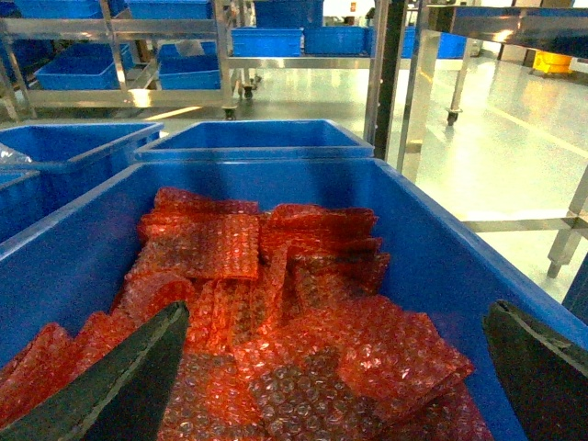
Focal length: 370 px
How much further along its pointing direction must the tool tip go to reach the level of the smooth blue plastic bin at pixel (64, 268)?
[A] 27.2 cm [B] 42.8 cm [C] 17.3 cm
[C] 17.3 cm

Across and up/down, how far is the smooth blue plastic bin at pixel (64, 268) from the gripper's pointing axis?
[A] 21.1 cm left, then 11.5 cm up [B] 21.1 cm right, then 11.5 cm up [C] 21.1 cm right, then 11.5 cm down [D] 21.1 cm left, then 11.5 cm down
[D] 21.1 cm left, then 11.5 cm down

